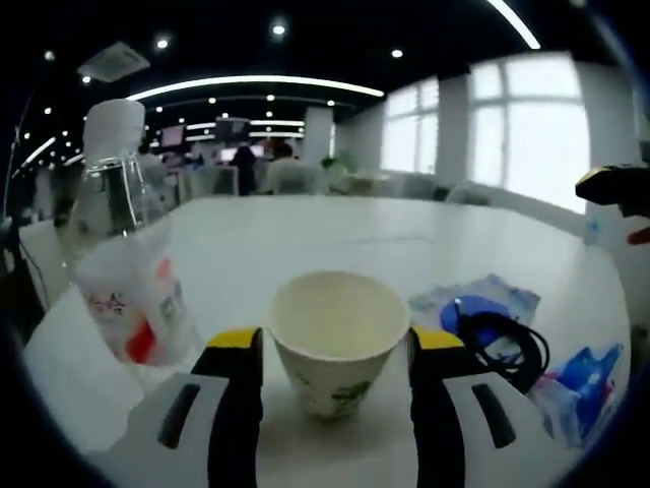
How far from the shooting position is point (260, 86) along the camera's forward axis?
3790mm

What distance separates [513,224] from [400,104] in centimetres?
375.9

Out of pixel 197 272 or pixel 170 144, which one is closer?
pixel 197 272

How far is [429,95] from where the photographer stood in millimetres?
2769

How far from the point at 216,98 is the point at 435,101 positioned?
466.0 cm

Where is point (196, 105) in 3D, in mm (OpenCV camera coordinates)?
(-3314, -3244, 3671)

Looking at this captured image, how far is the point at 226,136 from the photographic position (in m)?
2.630

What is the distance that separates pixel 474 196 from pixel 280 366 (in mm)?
2696

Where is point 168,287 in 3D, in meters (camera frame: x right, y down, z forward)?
(-0.074, 0.021, 0.074)

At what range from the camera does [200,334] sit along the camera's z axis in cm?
15.7

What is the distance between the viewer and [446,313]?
0.637ft

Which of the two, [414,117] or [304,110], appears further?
[304,110]

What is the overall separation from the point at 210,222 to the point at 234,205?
22.4 centimetres

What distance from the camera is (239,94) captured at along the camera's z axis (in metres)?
3.828

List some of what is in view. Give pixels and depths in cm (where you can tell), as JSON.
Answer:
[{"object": "crinkled plastic wrapper", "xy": [581, 394]}, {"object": "table", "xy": [305, 244], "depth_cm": 39.9}, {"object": "clear water bottle", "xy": [112, 179]}]

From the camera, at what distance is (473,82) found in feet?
6.190

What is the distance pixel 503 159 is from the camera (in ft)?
5.967

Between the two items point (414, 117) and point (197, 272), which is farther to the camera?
point (414, 117)
